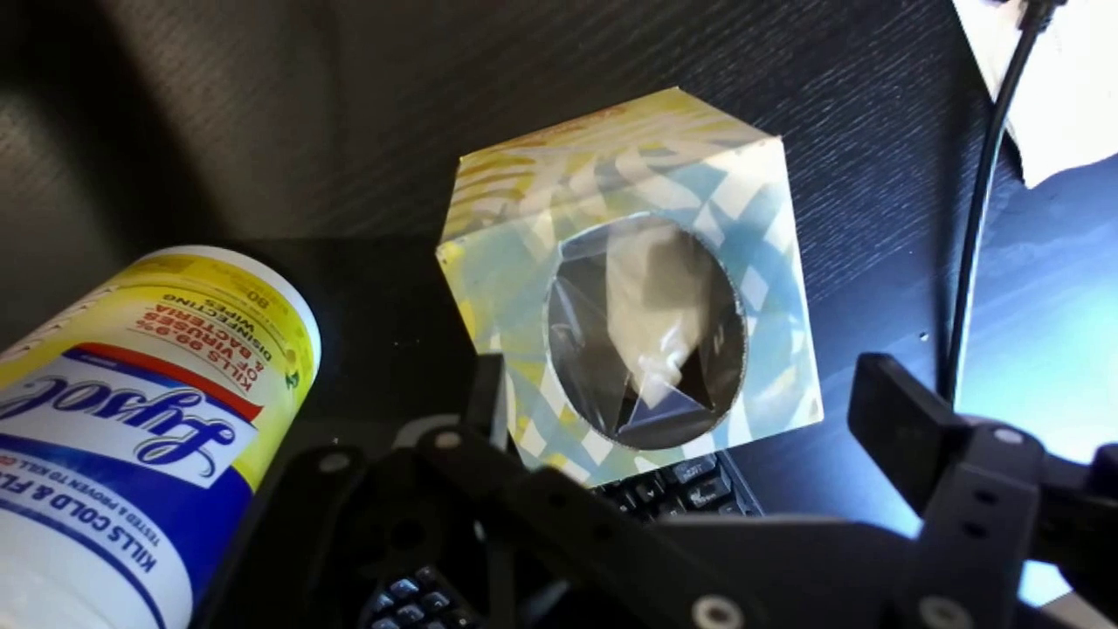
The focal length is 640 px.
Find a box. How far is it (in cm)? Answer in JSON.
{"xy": [658, 171], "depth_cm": 19.8}
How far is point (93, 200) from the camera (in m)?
0.31
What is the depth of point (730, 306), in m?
0.22
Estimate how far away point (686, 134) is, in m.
0.22
